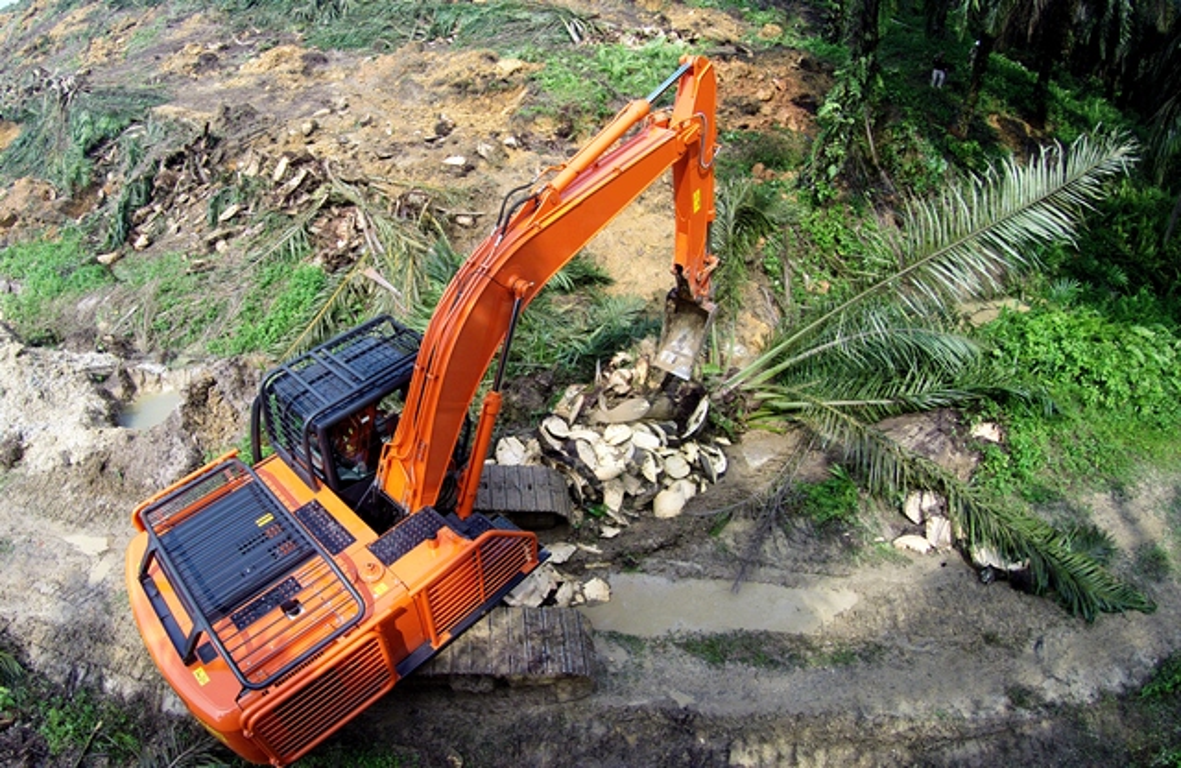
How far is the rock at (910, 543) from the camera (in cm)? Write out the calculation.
Opposite edges: (893, 540), (932, 547)
True span ≈ 36.8 cm
Span in the image = √((932 − 893)² + (547 − 540)²) = 40 px
Focal length ≈ 800 px
Depth = focal length × true span ÷ span in the image = 800 × 36.8 ÷ 40 = 736.0 cm
